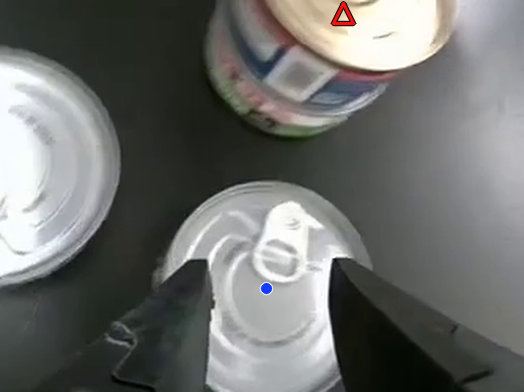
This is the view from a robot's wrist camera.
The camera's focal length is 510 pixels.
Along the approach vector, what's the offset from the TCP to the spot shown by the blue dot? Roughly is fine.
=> 8 cm
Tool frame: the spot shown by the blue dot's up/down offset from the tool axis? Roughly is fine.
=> 5 cm down
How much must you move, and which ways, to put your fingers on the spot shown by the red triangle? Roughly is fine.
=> 3 cm right; 5 cm up; 10 cm forward
